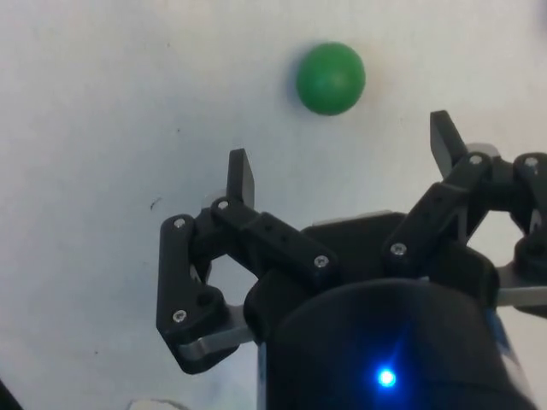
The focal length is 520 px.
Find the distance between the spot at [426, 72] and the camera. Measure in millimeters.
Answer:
335mm.
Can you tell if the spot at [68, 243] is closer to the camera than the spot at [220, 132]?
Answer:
No.
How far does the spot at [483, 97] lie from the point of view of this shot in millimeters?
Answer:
347mm.
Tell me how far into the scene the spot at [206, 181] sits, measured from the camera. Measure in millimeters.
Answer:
391mm.
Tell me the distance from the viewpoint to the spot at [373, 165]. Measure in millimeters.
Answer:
381mm.
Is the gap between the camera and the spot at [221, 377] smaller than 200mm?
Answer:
No.
